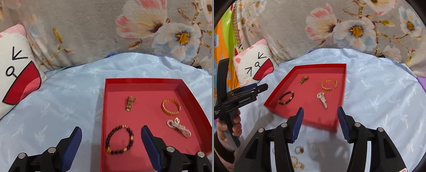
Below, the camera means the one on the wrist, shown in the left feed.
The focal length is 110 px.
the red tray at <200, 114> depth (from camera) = 8 inches
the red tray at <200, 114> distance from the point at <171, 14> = 13 inches
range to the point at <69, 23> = 13 inches
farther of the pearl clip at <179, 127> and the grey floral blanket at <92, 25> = The grey floral blanket
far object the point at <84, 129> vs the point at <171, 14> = The point at <171, 14>
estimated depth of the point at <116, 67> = 16 inches
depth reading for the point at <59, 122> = 10 inches
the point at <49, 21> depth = 13 inches
